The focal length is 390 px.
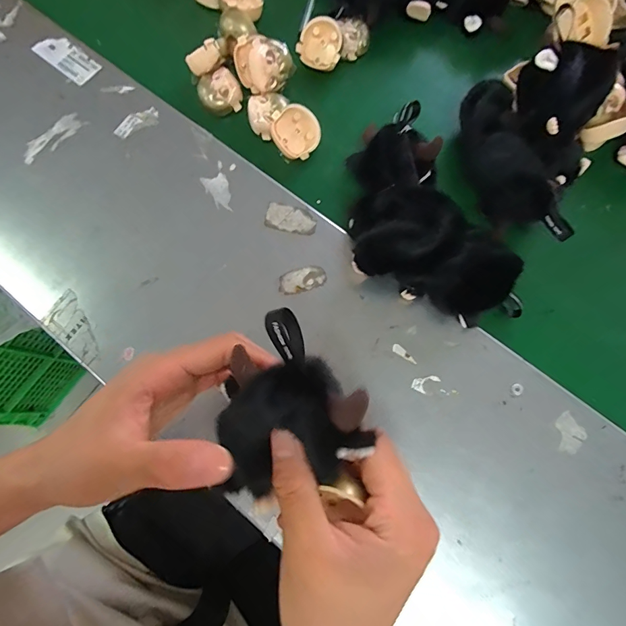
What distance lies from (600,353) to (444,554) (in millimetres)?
218

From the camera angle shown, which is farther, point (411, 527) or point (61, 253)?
point (61, 253)

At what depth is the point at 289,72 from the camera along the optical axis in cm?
41.0

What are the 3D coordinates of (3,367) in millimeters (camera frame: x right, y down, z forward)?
(-618, 108, 775)

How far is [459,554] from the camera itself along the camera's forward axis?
29.2cm

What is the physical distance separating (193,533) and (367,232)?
0.321 m

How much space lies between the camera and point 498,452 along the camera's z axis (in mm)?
310

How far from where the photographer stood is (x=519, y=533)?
294 millimetres

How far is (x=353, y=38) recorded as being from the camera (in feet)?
1.393

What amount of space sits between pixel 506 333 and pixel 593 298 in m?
0.084

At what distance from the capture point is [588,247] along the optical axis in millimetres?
367

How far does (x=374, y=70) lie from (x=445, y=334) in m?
0.322

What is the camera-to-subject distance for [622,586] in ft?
0.926

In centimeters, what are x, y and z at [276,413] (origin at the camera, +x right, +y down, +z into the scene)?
(-1.8, 4.8, 18.5)

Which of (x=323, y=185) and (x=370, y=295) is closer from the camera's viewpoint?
(x=370, y=295)

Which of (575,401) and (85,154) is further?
(85,154)

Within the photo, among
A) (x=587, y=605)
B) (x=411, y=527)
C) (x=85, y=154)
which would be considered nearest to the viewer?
(x=411, y=527)

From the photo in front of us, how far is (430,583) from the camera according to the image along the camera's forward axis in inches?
11.25

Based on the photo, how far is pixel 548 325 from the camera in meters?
0.355

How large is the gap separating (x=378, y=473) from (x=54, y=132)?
1.444 feet

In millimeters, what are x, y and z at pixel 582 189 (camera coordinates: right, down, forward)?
(266, -122, 383)

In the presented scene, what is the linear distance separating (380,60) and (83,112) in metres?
0.328

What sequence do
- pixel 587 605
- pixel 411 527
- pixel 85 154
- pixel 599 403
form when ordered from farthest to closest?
1. pixel 85 154
2. pixel 599 403
3. pixel 587 605
4. pixel 411 527
